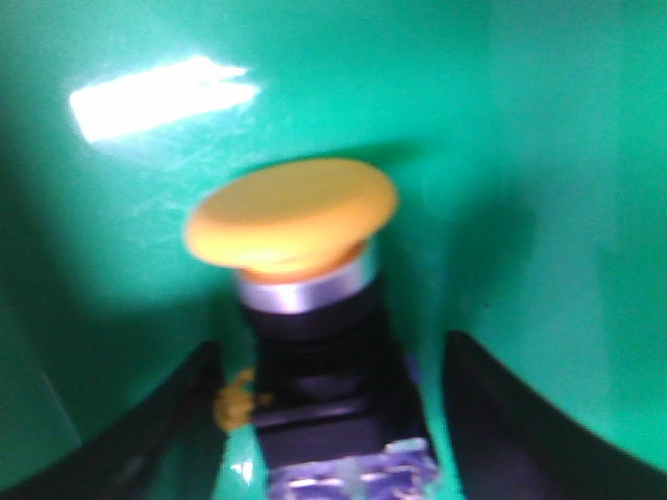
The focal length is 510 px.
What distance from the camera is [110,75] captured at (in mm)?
101

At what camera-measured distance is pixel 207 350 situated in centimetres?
10.5

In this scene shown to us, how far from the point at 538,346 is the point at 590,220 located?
0.03 metres

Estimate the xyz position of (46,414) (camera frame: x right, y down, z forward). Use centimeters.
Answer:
(-6.8, 4.2, 12.4)

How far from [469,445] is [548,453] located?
0.054 ft

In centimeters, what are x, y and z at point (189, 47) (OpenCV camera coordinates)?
(-2.7, -3.7, 10.0)

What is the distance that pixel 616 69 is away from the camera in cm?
10.6

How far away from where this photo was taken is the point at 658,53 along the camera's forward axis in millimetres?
106

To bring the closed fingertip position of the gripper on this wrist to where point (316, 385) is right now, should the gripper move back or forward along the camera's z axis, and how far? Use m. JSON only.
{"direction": "back", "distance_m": 0.021}

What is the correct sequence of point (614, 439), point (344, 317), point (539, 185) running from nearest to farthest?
point (344, 317) → point (539, 185) → point (614, 439)

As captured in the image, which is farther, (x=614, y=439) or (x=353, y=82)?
(x=614, y=439)

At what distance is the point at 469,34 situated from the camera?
0.336 ft

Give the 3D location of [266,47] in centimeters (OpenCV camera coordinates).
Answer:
(-1.3, -3.8, 10.1)

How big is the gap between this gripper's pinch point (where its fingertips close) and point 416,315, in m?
0.02

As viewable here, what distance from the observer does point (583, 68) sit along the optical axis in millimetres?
106

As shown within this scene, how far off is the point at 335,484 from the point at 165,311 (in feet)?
0.17

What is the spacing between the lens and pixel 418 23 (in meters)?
0.10

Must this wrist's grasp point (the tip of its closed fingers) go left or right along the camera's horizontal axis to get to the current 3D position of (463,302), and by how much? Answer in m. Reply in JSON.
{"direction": "right", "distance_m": 0.029}

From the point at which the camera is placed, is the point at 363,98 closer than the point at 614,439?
Yes

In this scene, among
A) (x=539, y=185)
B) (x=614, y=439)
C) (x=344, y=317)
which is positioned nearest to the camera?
(x=344, y=317)

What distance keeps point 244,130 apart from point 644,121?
0.09m

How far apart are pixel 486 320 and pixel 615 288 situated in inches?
1.23

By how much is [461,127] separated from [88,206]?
8.1 cm

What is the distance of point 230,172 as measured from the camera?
0.356 feet

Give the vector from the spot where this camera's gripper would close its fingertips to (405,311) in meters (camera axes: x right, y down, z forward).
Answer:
(0.015, -0.014, 0.006)

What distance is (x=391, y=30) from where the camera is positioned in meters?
0.10
